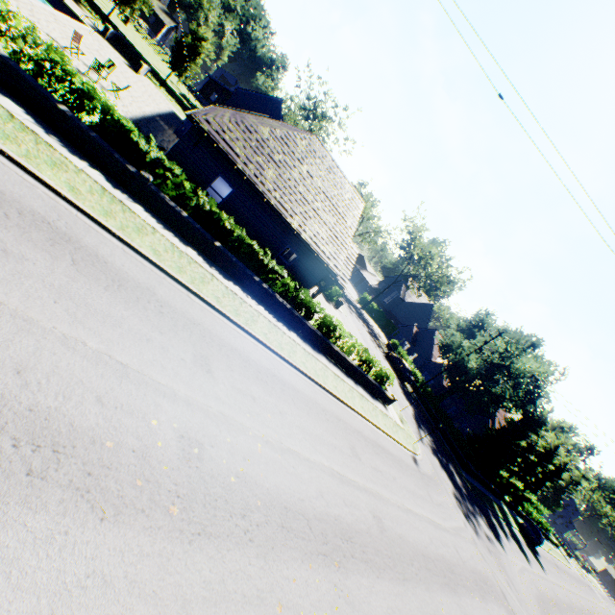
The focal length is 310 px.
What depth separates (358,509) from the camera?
10234mm

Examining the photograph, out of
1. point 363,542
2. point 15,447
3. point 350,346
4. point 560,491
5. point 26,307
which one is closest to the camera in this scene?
point 15,447

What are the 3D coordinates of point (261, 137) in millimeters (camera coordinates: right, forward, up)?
(-2344, 15789, 8709)

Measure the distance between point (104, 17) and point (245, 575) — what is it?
47.8 meters

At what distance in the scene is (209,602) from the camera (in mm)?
4859

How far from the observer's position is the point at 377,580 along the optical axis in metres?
8.59

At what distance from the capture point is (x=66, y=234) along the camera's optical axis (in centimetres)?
761

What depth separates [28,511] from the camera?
3.88 meters

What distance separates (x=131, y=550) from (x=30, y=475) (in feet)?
5.79

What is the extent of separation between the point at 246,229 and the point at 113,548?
14.3 m

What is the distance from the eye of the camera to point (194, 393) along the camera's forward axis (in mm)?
7590

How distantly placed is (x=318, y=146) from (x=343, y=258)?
23.2 ft

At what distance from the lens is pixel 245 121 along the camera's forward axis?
17.4 meters

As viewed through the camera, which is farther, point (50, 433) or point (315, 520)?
point (315, 520)

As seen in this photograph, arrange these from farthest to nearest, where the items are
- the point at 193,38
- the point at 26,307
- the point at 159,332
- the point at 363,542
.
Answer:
1. the point at 193,38
2. the point at 363,542
3. the point at 159,332
4. the point at 26,307

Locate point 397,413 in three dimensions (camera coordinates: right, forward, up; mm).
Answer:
(6862, 23484, -8109)

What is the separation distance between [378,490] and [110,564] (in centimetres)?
1058

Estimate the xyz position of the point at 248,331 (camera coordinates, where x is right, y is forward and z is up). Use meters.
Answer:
(-2.32, 12.07, -0.92)

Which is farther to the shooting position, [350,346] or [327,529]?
[350,346]

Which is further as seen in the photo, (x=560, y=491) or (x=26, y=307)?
(x=560, y=491)

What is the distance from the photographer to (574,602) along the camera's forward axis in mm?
33656

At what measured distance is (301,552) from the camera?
7055 mm

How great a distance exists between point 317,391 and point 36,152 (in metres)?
12.7
